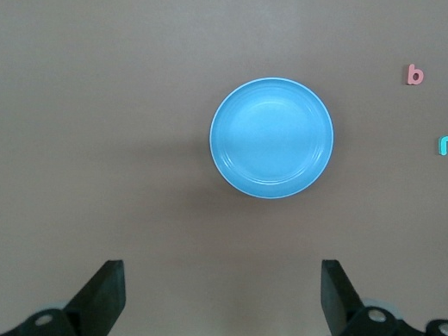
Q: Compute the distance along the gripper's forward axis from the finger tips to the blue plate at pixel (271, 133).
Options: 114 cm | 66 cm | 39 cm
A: 39 cm
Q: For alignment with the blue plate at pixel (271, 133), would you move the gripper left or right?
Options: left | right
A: right
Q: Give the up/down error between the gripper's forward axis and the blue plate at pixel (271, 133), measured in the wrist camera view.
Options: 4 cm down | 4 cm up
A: 4 cm up
